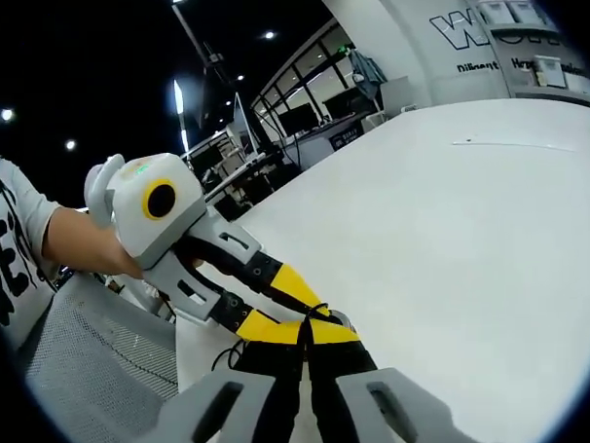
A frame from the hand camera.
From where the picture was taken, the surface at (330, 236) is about 26.1 cm away.
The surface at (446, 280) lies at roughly 11.9 cm from the camera.
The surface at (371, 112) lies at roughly 202.9 cm from the camera.
